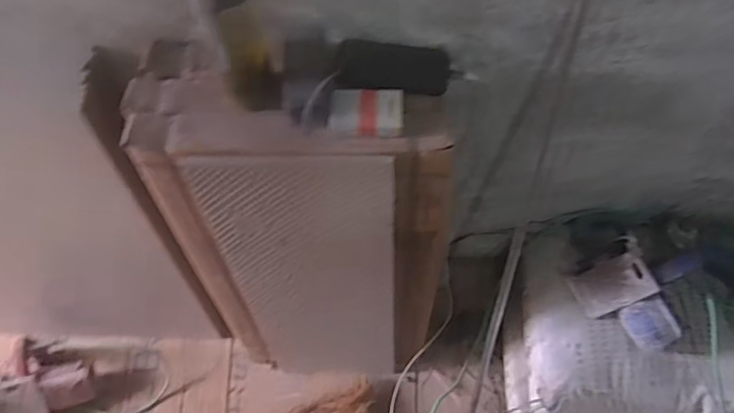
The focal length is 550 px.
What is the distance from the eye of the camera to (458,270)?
1320 mm

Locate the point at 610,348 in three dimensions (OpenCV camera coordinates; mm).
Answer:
(454, 266, 1035)

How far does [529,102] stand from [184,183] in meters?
0.50

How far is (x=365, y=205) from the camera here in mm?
747

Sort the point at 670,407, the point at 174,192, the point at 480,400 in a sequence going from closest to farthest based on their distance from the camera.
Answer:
the point at 174,192
the point at 670,407
the point at 480,400

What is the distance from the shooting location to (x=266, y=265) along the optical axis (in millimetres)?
890

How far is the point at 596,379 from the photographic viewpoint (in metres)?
1.03

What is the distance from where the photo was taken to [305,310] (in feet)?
3.35

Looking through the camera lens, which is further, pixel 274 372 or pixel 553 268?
pixel 274 372

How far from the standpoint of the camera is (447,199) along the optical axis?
75.9 centimetres

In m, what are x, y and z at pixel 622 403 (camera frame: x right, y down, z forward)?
(0.467, 0.360, 1.014)

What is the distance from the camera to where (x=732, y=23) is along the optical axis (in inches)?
27.21

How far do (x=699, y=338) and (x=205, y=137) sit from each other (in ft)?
3.09

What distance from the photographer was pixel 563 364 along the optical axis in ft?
3.40

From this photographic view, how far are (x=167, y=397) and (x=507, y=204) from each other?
0.87 metres

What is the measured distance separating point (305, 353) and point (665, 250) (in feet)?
2.50

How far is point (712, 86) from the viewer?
798 millimetres

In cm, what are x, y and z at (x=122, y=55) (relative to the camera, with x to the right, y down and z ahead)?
(-33.0, -20.5, 75.0)

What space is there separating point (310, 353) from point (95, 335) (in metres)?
0.55

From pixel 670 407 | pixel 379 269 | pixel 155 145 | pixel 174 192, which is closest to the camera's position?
pixel 155 145

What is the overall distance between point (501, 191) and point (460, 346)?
1.402 feet

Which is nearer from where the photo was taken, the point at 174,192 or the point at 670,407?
the point at 174,192

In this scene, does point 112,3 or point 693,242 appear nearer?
point 112,3
